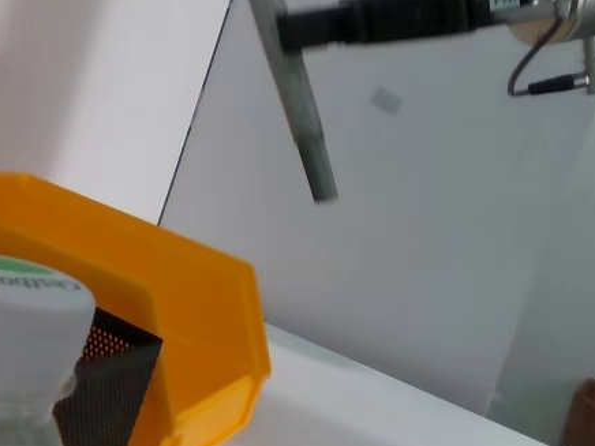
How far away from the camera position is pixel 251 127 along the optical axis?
35.38 inches

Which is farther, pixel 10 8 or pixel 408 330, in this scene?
pixel 408 330

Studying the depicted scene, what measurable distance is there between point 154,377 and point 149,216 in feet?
1.682

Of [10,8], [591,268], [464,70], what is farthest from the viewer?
[591,268]

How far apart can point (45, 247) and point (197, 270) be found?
0.133m

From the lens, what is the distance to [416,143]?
855 millimetres

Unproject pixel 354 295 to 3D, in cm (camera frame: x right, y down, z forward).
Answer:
(6.0, 7.6, 87.8)

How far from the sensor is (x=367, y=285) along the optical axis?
0.874 meters

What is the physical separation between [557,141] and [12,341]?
0.746 metres

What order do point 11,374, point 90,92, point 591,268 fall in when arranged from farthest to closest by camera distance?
1. point 591,268
2. point 90,92
3. point 11,374

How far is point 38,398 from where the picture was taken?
0.536ft

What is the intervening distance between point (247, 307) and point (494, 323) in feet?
1.299

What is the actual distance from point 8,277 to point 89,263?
0.250 meters

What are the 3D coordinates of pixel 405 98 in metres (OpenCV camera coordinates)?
(0.112, -0.129, 0.856)

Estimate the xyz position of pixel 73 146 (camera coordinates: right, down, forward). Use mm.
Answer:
(-193, -66, 719)

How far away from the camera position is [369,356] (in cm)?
87.6

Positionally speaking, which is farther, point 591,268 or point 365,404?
point 591,268

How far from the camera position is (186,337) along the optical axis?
537 millimetres

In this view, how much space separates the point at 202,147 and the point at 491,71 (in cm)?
31.9

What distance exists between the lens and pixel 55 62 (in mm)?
655

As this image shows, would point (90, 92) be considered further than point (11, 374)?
Yes

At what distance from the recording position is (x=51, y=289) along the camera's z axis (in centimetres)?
16.7

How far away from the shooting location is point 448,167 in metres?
0.849
